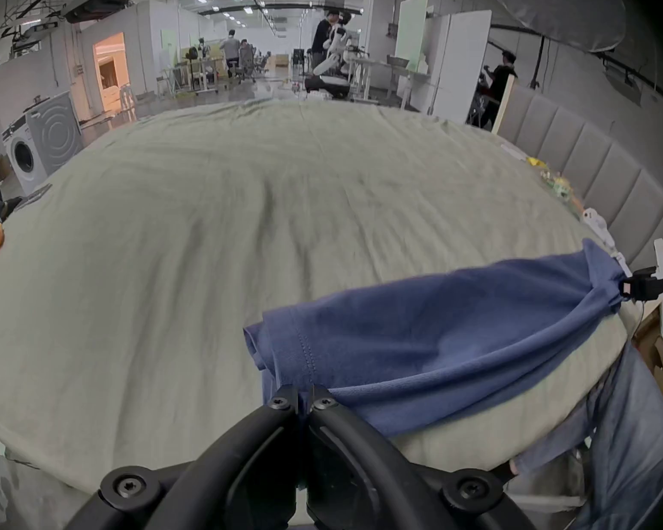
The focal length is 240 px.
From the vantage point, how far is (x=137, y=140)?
19.62 inches

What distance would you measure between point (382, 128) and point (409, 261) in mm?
531

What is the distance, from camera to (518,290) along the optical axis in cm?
19.6

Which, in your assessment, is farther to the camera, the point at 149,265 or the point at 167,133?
the point at 167,133

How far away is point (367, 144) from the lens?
501 millimetres

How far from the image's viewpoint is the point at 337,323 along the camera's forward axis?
5.94 inches

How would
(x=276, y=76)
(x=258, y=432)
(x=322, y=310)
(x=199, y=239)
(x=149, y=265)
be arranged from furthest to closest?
(x=276, y=76), (x=199, y=239), (x=149, y=265), (x=322, y=310), (x=258, y=432)

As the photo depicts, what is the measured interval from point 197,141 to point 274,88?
4727mm

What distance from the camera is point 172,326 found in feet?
0.550

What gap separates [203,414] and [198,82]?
6276 millimetres

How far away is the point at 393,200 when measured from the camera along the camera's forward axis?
0.341 metres

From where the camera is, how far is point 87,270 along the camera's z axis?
187mm

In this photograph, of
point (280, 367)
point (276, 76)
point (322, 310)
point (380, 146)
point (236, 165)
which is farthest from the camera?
point (276, 76)

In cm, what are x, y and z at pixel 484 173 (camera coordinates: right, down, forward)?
(39.7, -23.6, 52.8)

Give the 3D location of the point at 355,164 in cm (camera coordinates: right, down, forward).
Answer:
(4.5, -17.6, 40.8)

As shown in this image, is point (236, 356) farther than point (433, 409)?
Yes

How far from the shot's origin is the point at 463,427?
0.137 metres

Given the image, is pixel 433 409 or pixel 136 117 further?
pixel 136 117

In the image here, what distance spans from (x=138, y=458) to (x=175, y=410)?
0.049m

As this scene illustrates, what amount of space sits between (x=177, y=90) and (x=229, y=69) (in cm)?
137.5

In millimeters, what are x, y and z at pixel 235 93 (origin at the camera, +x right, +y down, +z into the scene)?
(-1651, -3222, 3584)

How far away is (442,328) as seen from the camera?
178 millimetres

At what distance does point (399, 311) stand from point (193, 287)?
6.94 inches
